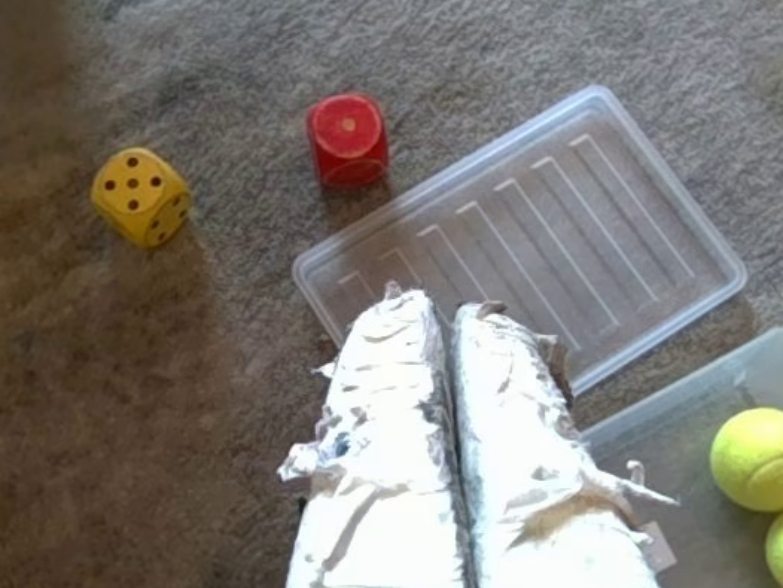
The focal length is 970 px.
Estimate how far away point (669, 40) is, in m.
0.720
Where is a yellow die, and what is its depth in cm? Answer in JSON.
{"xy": [142, 198], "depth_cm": 63.8}
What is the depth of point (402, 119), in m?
0.706
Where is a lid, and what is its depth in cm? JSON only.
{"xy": [558, 228], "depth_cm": 68.1}
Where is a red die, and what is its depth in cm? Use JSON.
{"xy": [347, 119], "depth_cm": 65.4}
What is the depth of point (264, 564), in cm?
63.5
